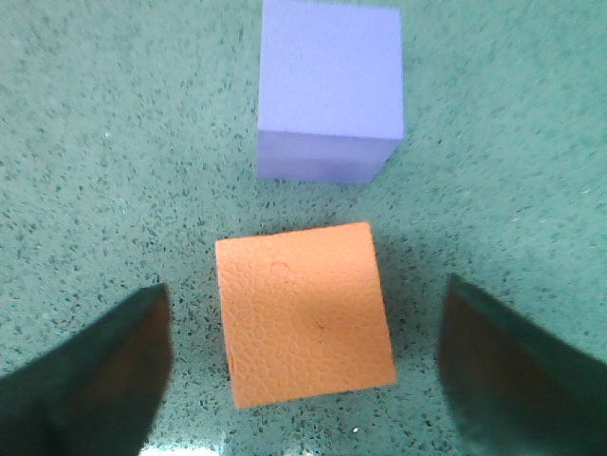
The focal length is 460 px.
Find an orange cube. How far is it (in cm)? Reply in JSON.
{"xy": [306, 332], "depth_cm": 16.6}
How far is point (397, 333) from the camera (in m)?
0.23
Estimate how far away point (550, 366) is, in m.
0.07
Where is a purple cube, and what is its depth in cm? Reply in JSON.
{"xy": [332, 125], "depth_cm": 19.1}
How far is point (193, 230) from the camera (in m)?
0.23
